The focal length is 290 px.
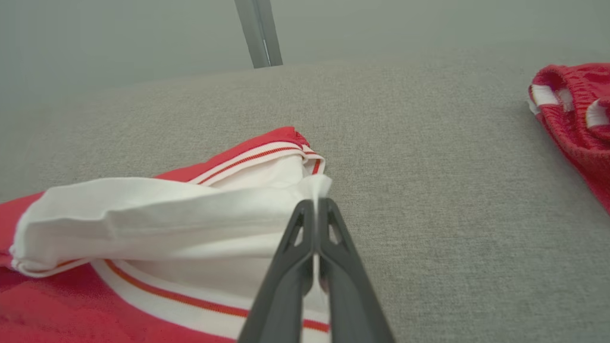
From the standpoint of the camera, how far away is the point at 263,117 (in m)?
0.28

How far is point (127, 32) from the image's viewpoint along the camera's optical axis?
0.69m

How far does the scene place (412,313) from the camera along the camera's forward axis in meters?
0.14

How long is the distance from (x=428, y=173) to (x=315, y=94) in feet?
0.50

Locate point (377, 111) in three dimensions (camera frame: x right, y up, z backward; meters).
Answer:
(0.065, 0.054, -0.266)

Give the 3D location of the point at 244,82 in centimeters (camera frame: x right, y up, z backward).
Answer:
(-7.4, 10.9, -36.4)

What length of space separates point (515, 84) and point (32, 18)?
0.98 metres

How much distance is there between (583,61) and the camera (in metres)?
0.30

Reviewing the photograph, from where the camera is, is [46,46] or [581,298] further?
[46,46]

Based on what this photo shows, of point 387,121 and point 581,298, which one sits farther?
point 387,121

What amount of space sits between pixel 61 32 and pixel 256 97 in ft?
2.32

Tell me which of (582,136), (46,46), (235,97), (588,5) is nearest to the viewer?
(582,136)

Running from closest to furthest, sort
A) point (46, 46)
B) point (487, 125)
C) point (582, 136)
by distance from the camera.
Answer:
point (582, 136) < point (487, 125) < point (46, 46)

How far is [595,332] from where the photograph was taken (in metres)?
0.12

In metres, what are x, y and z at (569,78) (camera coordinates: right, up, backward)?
(0.184, 0.065, -0.201)

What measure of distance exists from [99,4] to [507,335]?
88.6cm

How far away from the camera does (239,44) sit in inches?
27.53

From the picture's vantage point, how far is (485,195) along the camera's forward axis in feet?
0.59

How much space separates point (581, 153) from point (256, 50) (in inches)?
26.33

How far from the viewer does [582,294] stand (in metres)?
0.14

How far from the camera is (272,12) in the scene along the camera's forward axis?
0.66m

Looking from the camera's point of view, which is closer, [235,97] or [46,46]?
[235,97]

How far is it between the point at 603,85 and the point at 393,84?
0.529ft
